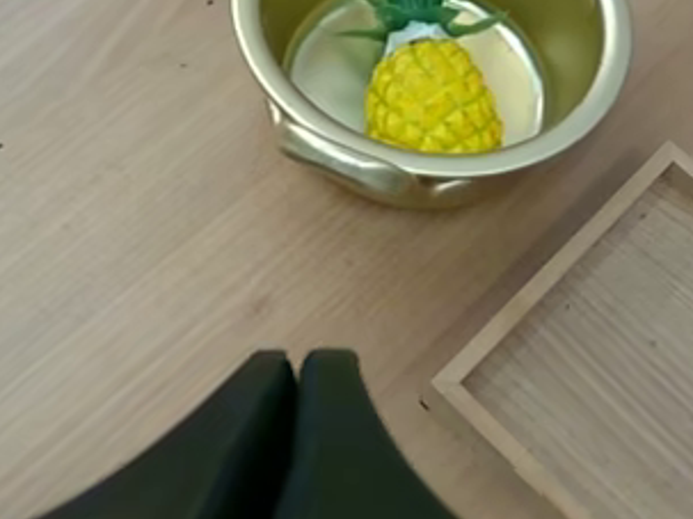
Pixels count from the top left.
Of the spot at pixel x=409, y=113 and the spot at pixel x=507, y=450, the spot at pixel x=409, y=113 is higher.
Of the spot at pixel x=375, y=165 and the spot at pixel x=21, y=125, the spot at pixel x=375, y=165 is higher.
